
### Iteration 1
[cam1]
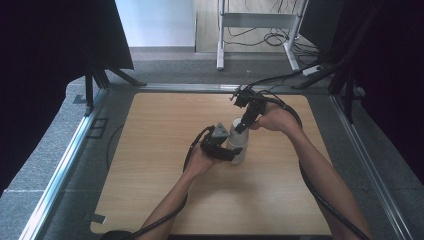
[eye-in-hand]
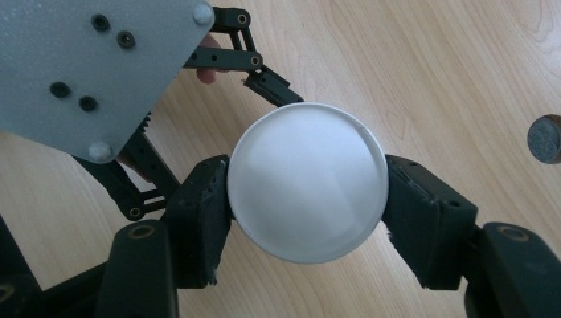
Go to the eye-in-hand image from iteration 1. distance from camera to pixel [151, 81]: 4.5 inches
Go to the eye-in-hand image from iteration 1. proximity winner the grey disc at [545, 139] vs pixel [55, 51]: pixel [55, 51]

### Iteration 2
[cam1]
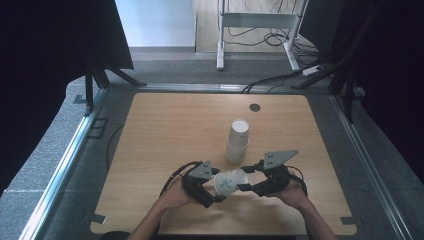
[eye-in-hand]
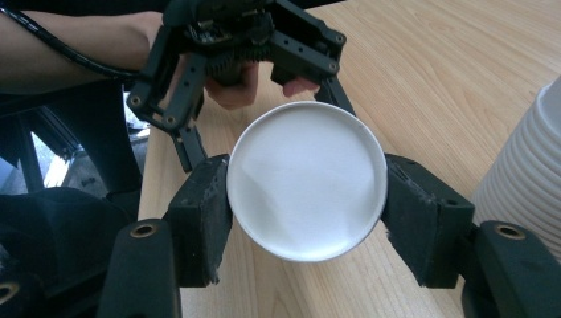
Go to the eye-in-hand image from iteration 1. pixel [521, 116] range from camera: 11.1 inches
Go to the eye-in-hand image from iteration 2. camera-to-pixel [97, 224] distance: 11.7 inches
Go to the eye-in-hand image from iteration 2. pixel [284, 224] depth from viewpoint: 3.7 inches
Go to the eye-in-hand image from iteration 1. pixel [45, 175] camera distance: 11.1 inches
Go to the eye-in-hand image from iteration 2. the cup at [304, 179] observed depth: 3.7 inches
